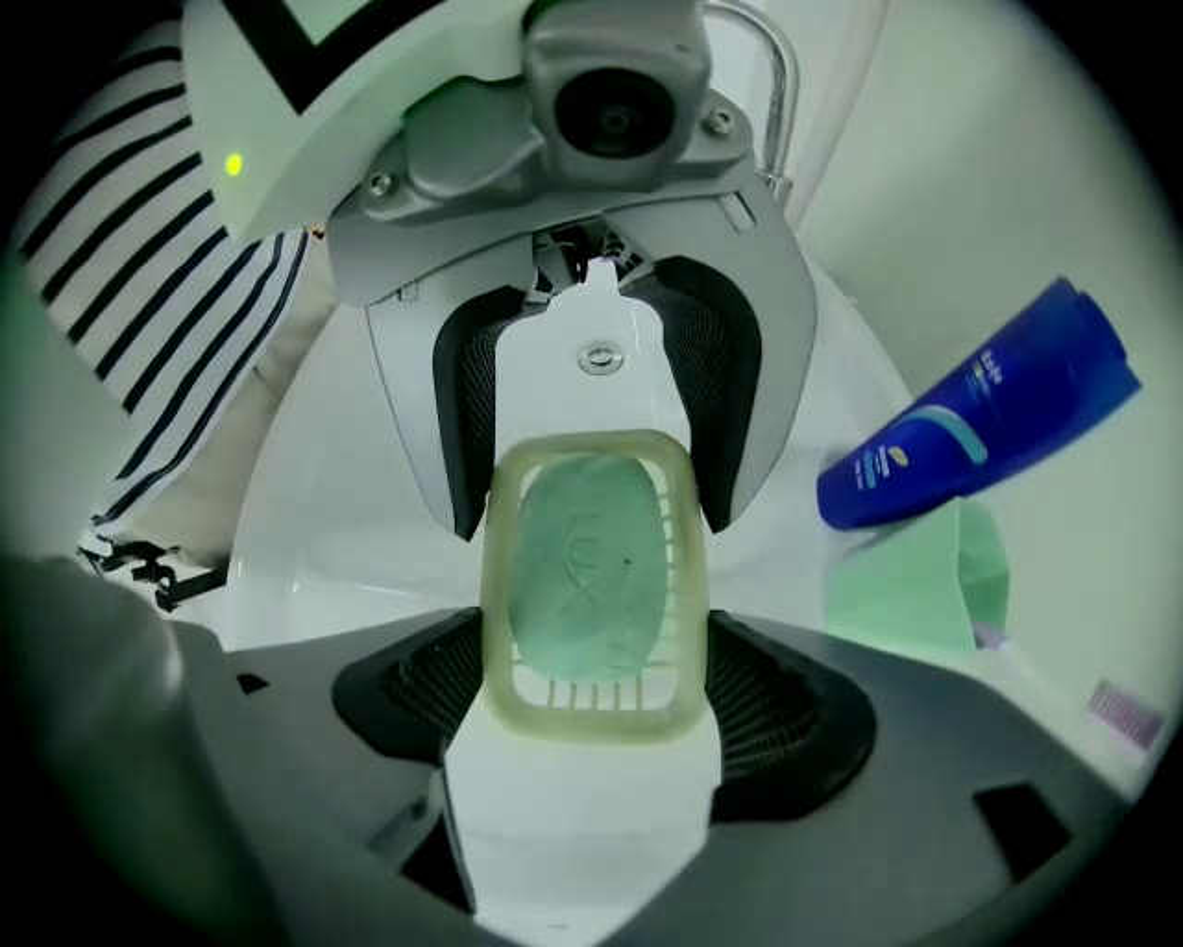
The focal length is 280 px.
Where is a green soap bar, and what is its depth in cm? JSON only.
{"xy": [588, 557], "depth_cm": 8.1}
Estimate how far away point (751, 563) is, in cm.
14.9
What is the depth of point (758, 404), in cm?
7.1
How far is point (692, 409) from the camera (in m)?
0.10
